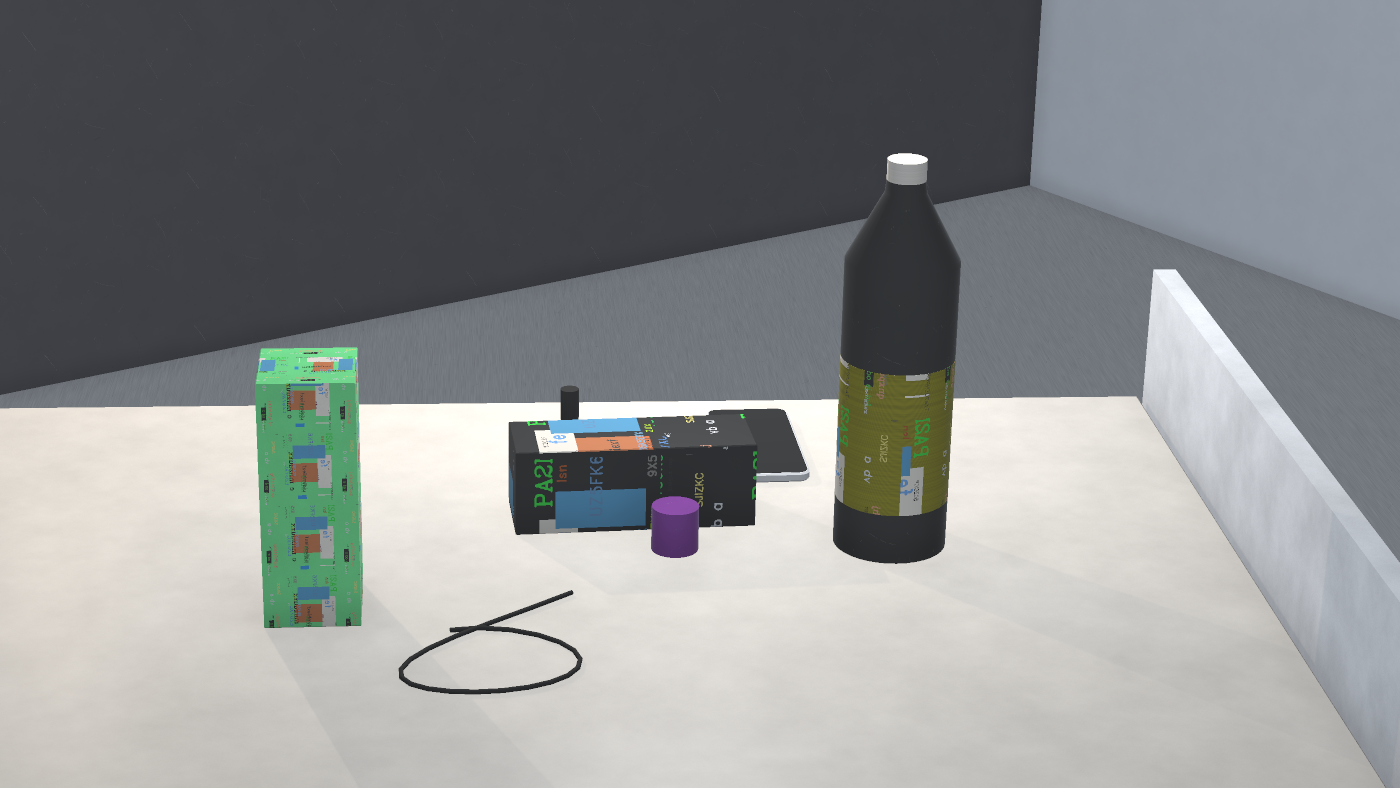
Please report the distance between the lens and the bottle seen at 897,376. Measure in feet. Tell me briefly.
7 ft or so.

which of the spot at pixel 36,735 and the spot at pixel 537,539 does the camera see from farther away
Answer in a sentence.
The spot at pixel 537,539 is more distant.

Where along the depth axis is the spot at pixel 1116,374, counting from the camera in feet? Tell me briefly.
Estimated at 16 ft.

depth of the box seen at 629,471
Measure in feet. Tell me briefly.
Maybe 7 ft.

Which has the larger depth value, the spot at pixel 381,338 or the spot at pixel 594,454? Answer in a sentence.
The spot at pixel 381,338 is farther.

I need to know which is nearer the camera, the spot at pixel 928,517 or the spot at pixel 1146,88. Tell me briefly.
The spot at pixel 928,517, I think.

